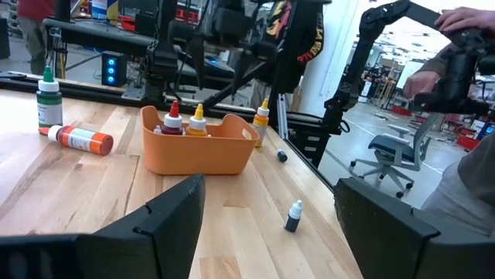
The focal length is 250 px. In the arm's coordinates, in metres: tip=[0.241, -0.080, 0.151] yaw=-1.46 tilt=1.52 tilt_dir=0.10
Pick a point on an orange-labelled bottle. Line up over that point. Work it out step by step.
Orange-labelled bottle: at (76, 138)
Spot straight below the gripper: below the picture
Offset right in the picture ≈ -0.277 m
Offset up in the picture ≈ 0.301 m
Picture right, in the arm's axes = (cos(yaw), sin(yaw)) = (cos(-1.46), sin(-1.46)) = (0.111, -0.994)
Picture up, in the arm's axes = (-sin(yaw), cos(yaw)) = (0.994, 0.111)
Move = offset right · picture right + offset up · picture up = -0.277 · (0.111, -0.994) + 0.301 · (0.994, 0.111) = (0.268, 0.309) m
New position = tip + move = (0.241, -0.080) + (0.268, 0.309) = (0.509, 0.229) m
Length of the move = √(0.268² + 0.309²) = 0.409 m
Already lined up (within 0.02 m)? 0.409 ≥ 0.02, so no
